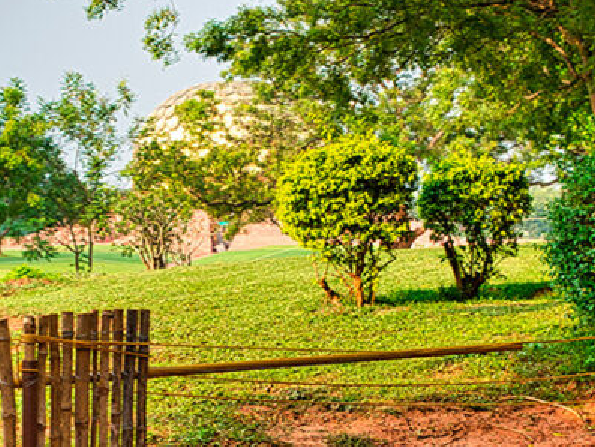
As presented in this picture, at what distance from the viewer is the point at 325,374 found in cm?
984

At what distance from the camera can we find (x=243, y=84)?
27595mm

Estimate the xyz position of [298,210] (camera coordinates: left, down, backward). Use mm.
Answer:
(-9, -147, -12922)

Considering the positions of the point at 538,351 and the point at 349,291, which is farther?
the point at 349,291

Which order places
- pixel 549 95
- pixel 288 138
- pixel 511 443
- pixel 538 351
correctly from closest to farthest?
pixel 511 443 → pixel 538 351 → pixel 549 95 → pixel 288 138

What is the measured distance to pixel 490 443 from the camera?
25.6 feet

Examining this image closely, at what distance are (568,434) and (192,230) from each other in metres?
20.5

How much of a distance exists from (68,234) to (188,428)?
77.6 feet

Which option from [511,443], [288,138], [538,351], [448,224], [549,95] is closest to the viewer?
[511,443]

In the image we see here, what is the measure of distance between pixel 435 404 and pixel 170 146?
15380 millimetres

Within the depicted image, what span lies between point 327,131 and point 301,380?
454 inches

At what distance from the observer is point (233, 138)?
23850 millimetres

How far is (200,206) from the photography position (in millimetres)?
22972

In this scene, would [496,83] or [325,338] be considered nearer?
[325,338]

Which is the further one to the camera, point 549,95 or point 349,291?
point 549,95

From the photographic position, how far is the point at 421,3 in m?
15.2

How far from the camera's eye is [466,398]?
8.92m

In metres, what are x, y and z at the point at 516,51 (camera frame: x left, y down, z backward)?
(-3.65, -2.84, -17.94)

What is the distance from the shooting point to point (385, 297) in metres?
13.8

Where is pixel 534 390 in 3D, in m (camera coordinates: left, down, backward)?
(-2.07, 1.47, -9.01)

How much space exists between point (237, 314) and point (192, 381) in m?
3.35

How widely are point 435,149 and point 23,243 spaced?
13.9 metres

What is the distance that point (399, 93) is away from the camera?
24.7 meters
